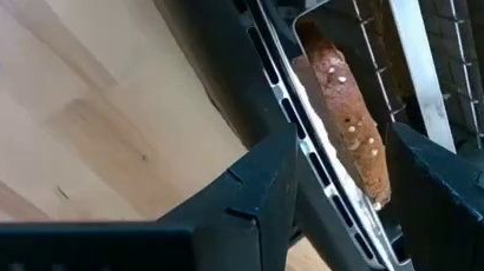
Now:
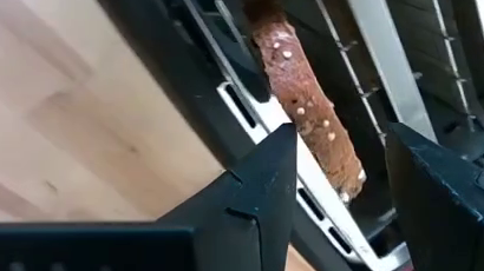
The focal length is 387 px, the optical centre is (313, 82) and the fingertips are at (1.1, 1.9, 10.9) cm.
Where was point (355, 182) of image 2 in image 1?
[387, 192]
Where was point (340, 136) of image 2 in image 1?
[380, 152]
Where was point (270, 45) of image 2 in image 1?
[325, 69]
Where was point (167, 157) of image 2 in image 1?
[176, 166]
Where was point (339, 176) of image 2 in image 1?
[375, 187]
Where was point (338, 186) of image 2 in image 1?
[373, 196]
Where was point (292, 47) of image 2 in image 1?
[344, 72]
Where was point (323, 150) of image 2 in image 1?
[366, 164]
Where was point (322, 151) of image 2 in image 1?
[365, 164]
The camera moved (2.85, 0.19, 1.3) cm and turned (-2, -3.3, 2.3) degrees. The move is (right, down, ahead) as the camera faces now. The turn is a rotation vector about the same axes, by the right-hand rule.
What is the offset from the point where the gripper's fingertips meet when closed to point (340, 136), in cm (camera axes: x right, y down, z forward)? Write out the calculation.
Match in image 1: (380, 152)
Lens distortion: small
Without the rotation = (380, 152) rotated by (2, 3.3, -2.3) degrees = (405, 136)
Parallax in x = 405 - 340 = 65 px
Pixels from centre = 405 - 313 = 92 px
Depth = (focal length × move right - pixels from centre × move ahead) / parallax = (387 × 2.85 - 92 × 1.3) / 65 = (1102.95 - 119.6) / 65 = 983.35 / 65 = 15.1 cm
Right of the camera = (x - centre x) × depth / focal length = (340 - 313) × 15.1 / 387 = 1.1 cm
Down from the camera = (y - centre y) × depth / focal length = (136 - 82) × 15.1 / 387 = 2.1 cm
From the fingertips = (right, down, depth) - fingertips = (1.1, 2.1, 15.1) - (1.1, 1.9, 10.9) = (0.0, 0.2, 4.2) cm
Would the fingertips close on that exact spot? no
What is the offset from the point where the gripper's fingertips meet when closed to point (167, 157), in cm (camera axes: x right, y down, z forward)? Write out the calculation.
Match in image 1: (176, 166)
Lens distortion: small
Without the rotation = (176, 166) rotated by (2, 3.3, -2.3) degrees = (205, 155)
Parallax in x = 205 - 167 = 38 px
Pixels from centre = 205 - 313 = -108 px
Depth = (focal length × move right - pixels from centre × move ahead) / parallax = (387 × 2.85 - (-108) × 1.3) / 38 = (1102.95 - (-140.4)) / 38 = 1243.35 / 38 = 32.7 cm
Right of the camera = (x - centre x) × depth / focal length = (167 - 313) × 32.7 / 387 = -12.3 cm
Down from the camera = (y - centre y) × depth / focal length = (157 - 82) × 32.7 / 387 = 6.3 cm
From the fingertips = (right, down, depth) - fingertips = (-12.3, 6.3, 32.7) - (1.1, 1.9, 10.9) = (-13.4, 4.4, 21.8) cm
Would the fingertips close on that exact spot? no
